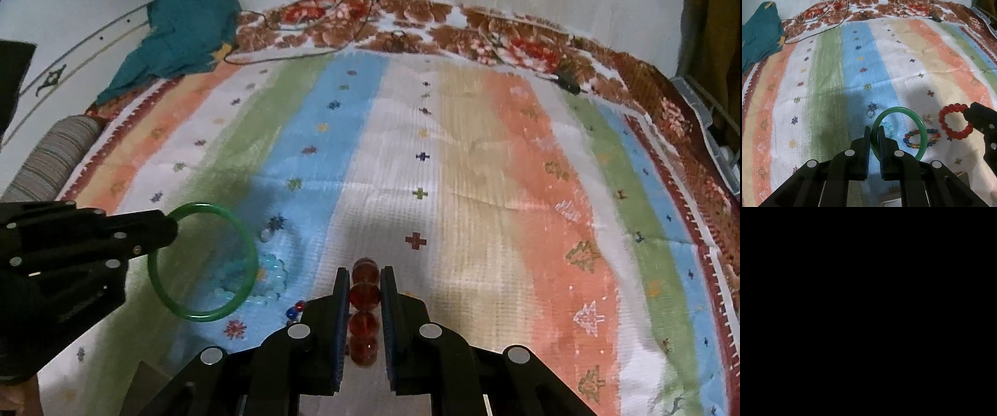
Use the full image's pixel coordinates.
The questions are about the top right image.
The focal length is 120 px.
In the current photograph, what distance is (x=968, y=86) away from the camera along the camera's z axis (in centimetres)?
27.4

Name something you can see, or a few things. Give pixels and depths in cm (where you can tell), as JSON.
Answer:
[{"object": "teal garment", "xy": [761, 35]}, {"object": "striped cloth", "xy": [832, 69], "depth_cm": 33.6}, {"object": "multicoloured bead bracelet", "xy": [911, 138]}, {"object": "green bangle", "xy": [919, 118]}, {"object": "small ring", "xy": [871, 113]}]

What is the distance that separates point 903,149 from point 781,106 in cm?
32.7

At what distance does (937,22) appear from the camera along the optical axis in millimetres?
507

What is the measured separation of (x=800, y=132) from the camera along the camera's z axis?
0.238m

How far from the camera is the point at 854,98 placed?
0.283 meters

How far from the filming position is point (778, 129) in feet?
0.791

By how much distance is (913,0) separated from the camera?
22.81 inches

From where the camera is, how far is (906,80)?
0.294 metres

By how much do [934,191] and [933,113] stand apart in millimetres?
226

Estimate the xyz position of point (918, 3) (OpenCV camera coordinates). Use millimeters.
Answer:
(328, -684, 570)

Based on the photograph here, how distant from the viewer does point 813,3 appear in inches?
22.30

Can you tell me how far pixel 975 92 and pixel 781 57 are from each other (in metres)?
0.747

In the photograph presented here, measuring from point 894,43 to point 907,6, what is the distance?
0.474 metres

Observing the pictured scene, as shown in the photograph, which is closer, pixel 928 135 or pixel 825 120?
pixel 928 135

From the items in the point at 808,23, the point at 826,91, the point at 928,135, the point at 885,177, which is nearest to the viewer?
the point at 885,177

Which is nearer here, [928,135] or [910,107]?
[928,135]

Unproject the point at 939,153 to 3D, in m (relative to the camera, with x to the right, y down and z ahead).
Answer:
(0.139, 0.103, 0.200)
